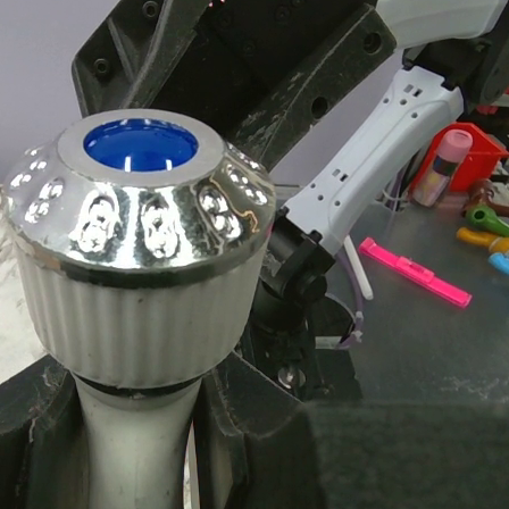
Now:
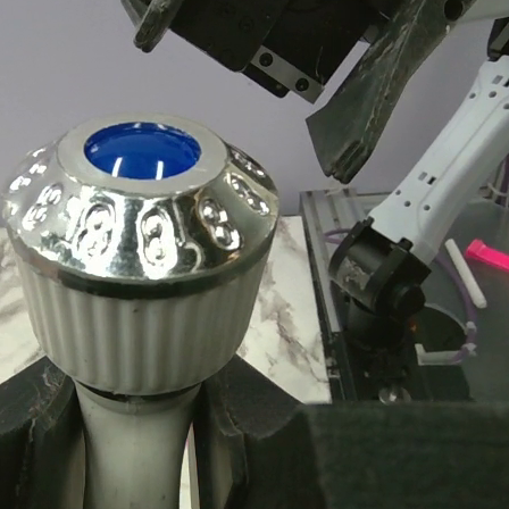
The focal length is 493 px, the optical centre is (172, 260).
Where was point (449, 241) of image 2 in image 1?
[347, 237]
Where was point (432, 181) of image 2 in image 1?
[344, 178]
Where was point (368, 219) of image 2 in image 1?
[284, 209]
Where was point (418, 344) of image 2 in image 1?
[314, 329]
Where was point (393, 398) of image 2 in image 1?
[290, 378]
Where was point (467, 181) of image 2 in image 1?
[374, 181]
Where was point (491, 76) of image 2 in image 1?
[403, 84]
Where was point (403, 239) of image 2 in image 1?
[314, 231]
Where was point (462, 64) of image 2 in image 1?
[374, 74]
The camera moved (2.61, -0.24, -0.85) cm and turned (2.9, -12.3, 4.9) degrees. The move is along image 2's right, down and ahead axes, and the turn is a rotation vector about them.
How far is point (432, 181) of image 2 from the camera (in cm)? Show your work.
Match in image 1: (344, 178)
Lens distortion: small
With the camera's turn undone = (344, 178) rotated by (-2.9, 12.3, -4.9) degrees = (465, 176)
Shift in x = 465 − 432 = 33 px
Pixels from centre = 465 − 172 = 293 px
Depth = (focal length × move right − pixels from centre × move ahead) ÷ shift = (493 × 2.61 − 293 × (-0.85)) ÷ 33 = (1286.73 − (-249.05)) ÷ 33 = 1535.78 ÷ 33 = 46.5 cm
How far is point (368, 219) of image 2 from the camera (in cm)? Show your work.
Match in image 1: (284, 209)
Lens distortion: small
With the camera's turn undone = (284, 209) rotated by (-2.9, 12.3, -4.9) degrees = (398, 217)
Shift in x = 398 − 368 = 30 px
Pixels from centre = 398 − 172 = 226 px
Depth = (focal length × move right − pixels from centre × move ahead) ÷ shift = (493 × 2.61 − 226 × (-0.85)) ÷ 30 = (1286.73 − (-192.1)) ÷ 30 = 1478.83 ÷ 30 = 49.3 cm
